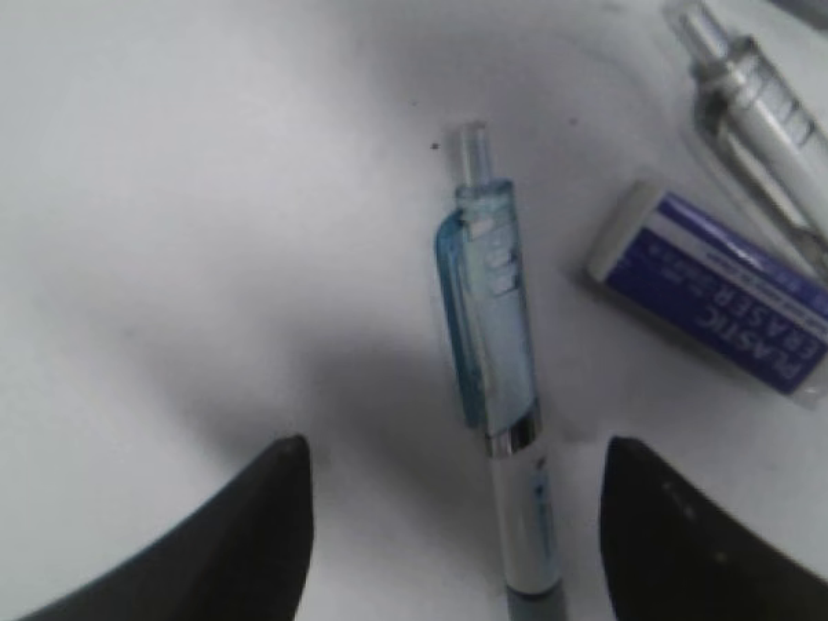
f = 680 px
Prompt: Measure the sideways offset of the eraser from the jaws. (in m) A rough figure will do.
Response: 0.05 metres right or so.

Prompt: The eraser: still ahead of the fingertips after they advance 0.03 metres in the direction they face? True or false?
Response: False

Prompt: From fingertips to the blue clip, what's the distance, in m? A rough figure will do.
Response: My estimate: 0.03 metres.

